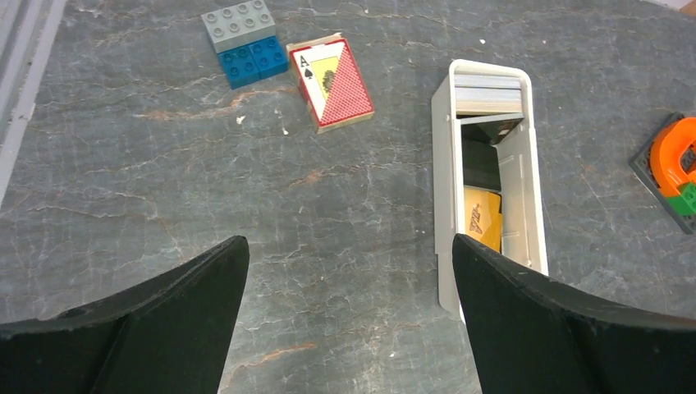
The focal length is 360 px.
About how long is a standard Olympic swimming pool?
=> 50 metres
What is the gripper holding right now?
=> Nothing
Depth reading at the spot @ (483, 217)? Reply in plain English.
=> Measured from the camera, the spot @ (483, 217) is 39.4 centimeters away.
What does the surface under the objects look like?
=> It is dark grey with thin brownish and pale veins, like marble or stone.
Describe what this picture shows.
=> Two dark gripper fingers reach over a grey, marble-look surface with toy bricks, a playing card box, a white open container and an orange and green toy piece on it.
